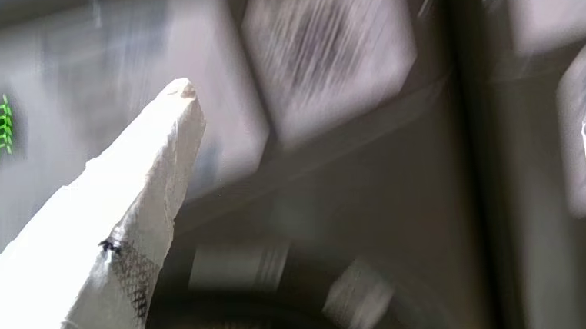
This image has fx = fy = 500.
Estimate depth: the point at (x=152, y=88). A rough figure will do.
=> 0.26 metres
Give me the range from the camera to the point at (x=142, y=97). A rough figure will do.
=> 0.26 metres
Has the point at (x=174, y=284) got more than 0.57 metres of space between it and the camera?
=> no
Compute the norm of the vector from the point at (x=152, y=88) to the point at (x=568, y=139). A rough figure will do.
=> 0.32 metres
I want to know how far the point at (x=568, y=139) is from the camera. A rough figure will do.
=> 0.38 metres
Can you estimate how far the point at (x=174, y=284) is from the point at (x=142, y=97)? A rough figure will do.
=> 0.12 metres
